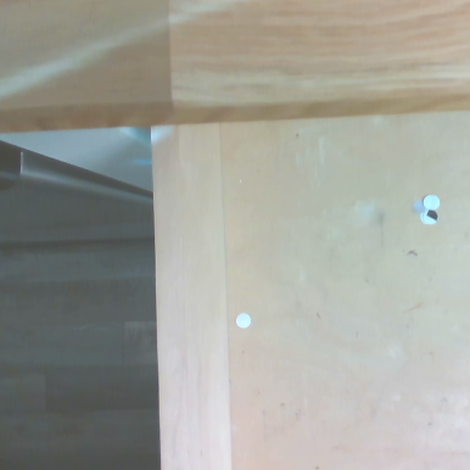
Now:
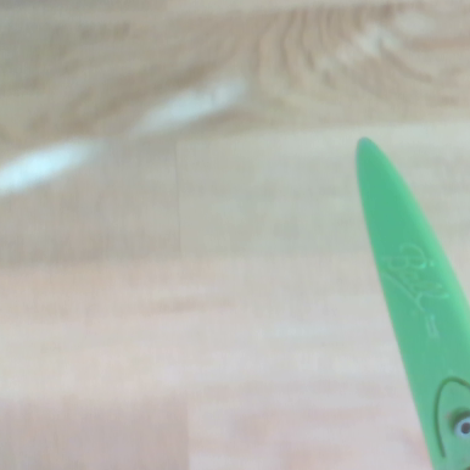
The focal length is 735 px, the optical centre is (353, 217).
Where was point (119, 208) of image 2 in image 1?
out of view
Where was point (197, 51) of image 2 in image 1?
out of view
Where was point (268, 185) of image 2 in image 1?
out of view
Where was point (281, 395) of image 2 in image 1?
out of view
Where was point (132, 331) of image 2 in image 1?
out of view
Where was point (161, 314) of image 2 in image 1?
out of view
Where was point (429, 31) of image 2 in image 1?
out of view
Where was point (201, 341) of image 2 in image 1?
out of view
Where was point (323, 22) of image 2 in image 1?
out of view
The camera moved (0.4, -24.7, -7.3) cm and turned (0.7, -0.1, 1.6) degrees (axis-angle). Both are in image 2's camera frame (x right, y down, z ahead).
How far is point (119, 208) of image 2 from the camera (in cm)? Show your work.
Match in image 1: out of view, so can't triangulate
Depth by eye ≈ 29.5 cm
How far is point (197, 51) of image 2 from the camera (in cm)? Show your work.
Match in image 1: out of view, so can't triangulate
Depth by eye ≈ 29.5 cm
